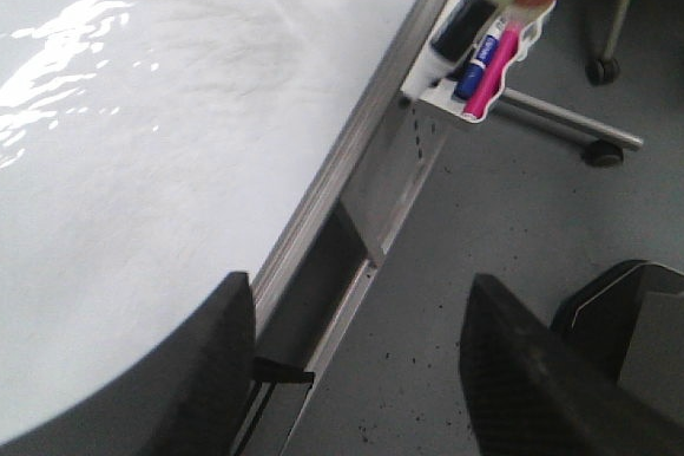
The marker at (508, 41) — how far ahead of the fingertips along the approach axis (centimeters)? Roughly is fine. roughly 42 centimeters
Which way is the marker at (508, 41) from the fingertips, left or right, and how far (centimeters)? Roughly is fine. 14 centimeters to the right
